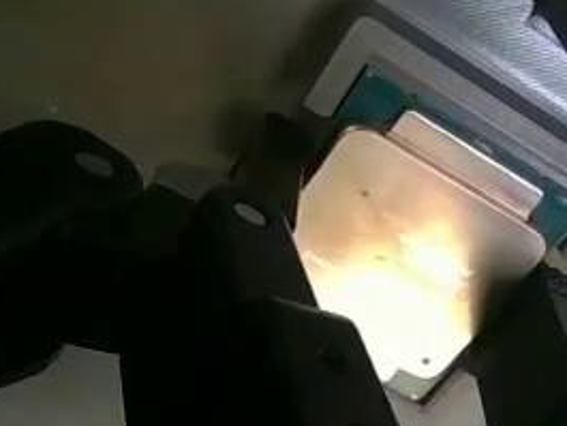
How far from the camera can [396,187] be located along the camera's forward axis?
0.138 meters

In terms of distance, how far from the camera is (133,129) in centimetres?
15.1

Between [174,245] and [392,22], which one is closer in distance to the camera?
[174,245]

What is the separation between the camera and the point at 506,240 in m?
0.142

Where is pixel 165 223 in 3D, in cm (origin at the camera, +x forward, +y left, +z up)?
(11.3, 1.5, -0.2)

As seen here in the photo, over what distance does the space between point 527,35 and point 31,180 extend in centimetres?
8.2

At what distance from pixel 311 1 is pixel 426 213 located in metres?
0.039

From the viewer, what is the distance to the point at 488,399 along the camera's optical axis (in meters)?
0.138

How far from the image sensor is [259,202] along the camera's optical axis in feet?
0.381

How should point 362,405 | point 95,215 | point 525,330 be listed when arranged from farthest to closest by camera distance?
point 525,330
point 95,215
point 362,405

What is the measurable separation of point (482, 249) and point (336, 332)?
0.193 feet

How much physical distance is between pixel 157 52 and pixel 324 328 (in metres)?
0.071

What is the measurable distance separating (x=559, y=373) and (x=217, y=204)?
58 mm

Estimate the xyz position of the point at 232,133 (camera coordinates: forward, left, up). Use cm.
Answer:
(15.0, 0.9, 1.4)

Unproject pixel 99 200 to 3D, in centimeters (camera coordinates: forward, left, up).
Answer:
(10.4, 2.2, 0.1)

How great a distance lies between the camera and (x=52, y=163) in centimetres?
10.6

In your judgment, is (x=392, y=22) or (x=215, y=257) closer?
(x=215, y=257)

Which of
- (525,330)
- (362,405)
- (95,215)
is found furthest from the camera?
(525,330)

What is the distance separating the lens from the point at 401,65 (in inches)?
5.23

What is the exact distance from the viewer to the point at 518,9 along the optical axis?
0.136 m

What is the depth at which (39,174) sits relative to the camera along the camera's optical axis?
0.103 m

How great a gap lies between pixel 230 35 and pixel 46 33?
3.0 centimetres
